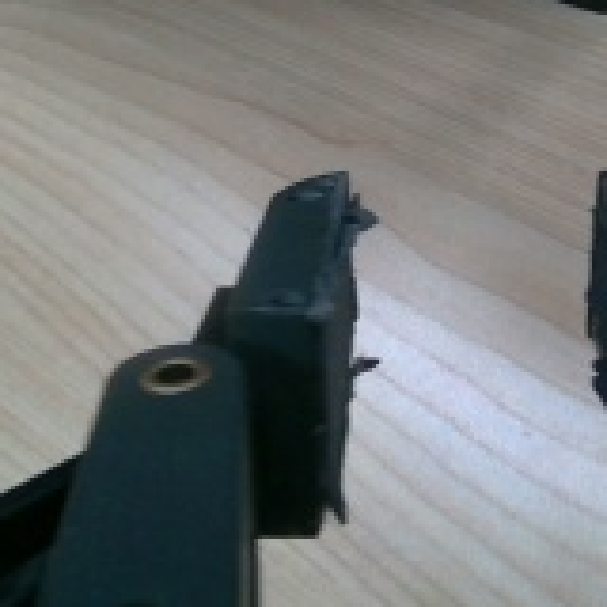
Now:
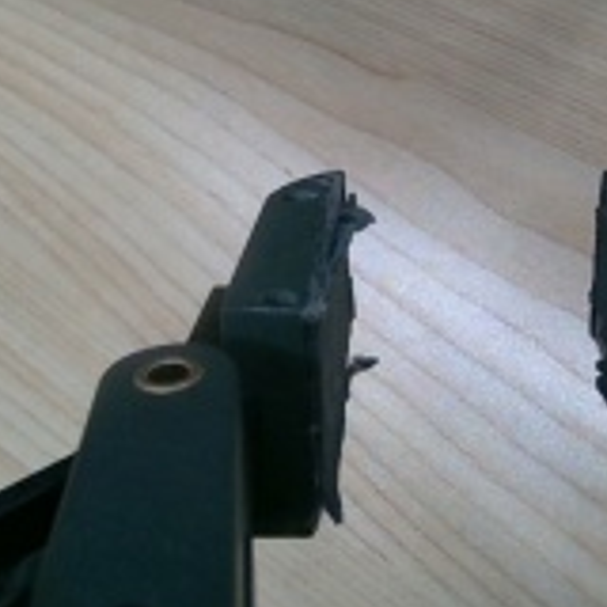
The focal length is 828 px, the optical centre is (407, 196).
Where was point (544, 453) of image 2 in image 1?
[473, 478]
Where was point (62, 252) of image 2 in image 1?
[38, 305]
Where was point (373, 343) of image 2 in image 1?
hidden
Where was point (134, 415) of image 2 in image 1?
on the gripper
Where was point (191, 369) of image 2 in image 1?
on the gripper
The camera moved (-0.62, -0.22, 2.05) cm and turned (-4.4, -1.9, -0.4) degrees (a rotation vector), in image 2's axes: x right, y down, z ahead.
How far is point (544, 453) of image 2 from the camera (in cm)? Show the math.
Same point in image 1: (473, 478)
Lens distortion: small
With the camera's turn undone = (473, 478) rotated by (4.4, 1.9, 0.4) degrees = (497, 410)
Shift in x = 497 − 544 = -47 px
Pixels from centre = 497 − 407 = 90 px
Depth = (focal length × move right − pixels from centre × move ahead) / shift = (828 × (-0.62) − 90 × 2.05) / (-47) = (-513.36 − 184.5) / (-47) = -697.86 / (-47) = 14.8 cm
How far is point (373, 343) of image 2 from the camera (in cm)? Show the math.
Same point in image 1: hidden, so can't triangulate
Estimated depth ≈ 16.3 cm
